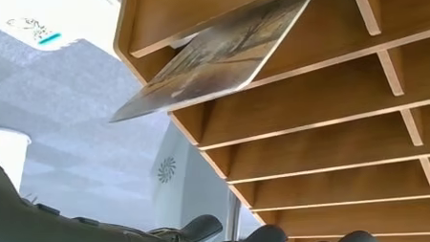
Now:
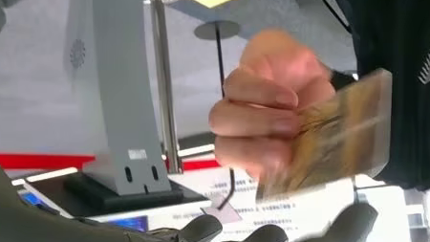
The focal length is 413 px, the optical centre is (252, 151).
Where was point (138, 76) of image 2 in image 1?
[217, 199]
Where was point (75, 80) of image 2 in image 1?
[158, 193]
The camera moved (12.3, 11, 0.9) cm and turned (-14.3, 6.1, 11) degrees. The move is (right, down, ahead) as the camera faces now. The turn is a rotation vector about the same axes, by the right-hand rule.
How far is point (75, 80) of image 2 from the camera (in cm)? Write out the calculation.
In image 1: (158, 193)
Lens distortion: small
Corrected for the turn = (158, 193) rotated by (14.3, -6.1, -11) degrees = (111, 112)
Shift in x = 111 - 75 = 36 px
Pixels from centre = 111 - 252 = -141 px
Depth = (focal length · move right - pixels from centre · move ahead) / shift = (413 · 12.3 - (-141) · 0.9) / 36 = (5079.9 - (-126.9)) / 36 = 5206.8 / 36 = 144.6 cm
